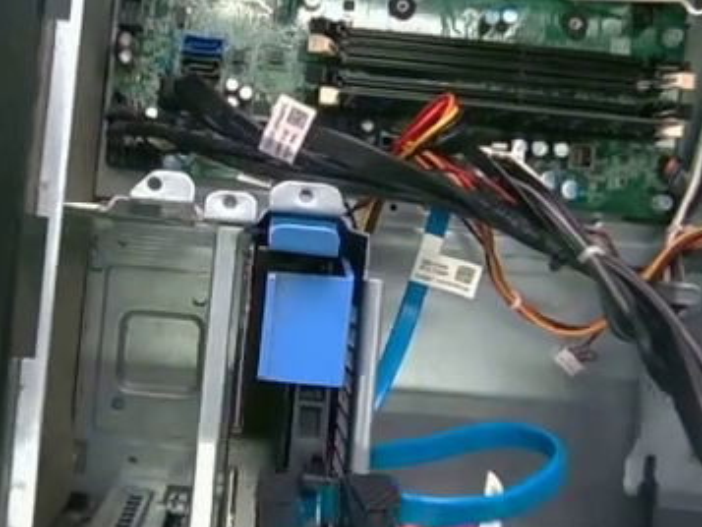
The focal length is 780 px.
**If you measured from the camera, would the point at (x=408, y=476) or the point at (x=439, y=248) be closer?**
the point at (x=439, y=248)

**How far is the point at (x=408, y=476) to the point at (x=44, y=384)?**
~0.212 m

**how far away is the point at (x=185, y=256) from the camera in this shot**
~0.334 m

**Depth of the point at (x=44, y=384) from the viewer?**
~0.171 m

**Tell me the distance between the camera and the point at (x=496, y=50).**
~0.329 m

